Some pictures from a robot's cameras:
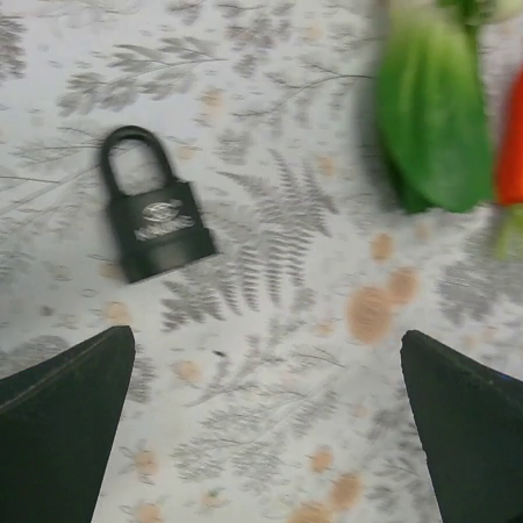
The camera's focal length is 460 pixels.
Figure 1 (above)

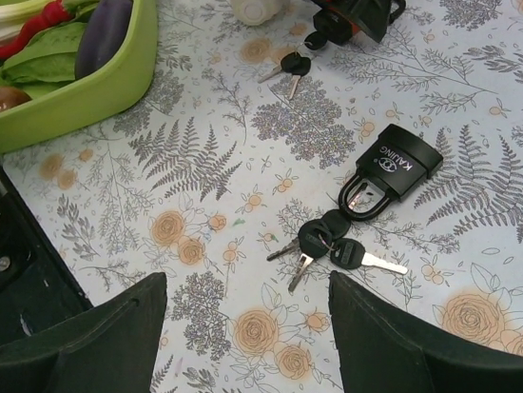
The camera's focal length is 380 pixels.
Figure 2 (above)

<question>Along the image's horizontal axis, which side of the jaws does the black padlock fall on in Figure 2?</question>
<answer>right</answer>
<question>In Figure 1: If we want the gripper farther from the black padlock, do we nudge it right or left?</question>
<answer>right</answer>
